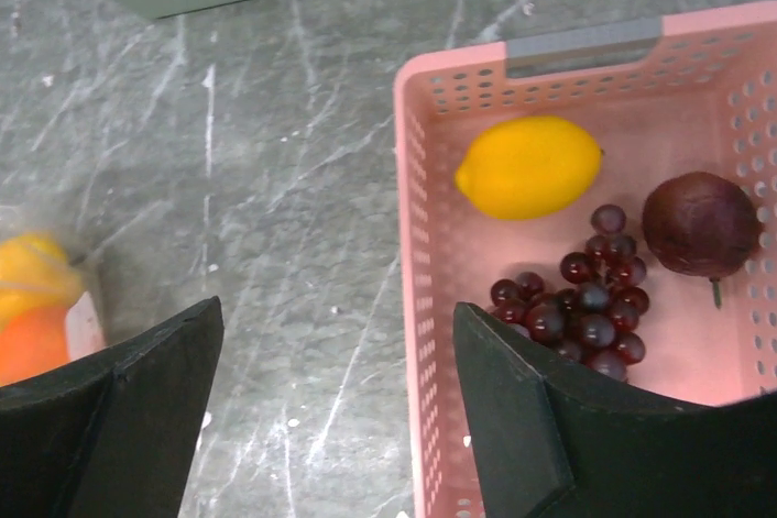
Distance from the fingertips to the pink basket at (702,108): three hundred nine millimetres.
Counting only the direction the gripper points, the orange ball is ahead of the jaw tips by seventy-eight millimetres.
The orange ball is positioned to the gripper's left.
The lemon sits two hundred eighty-one millimetres from the camera.
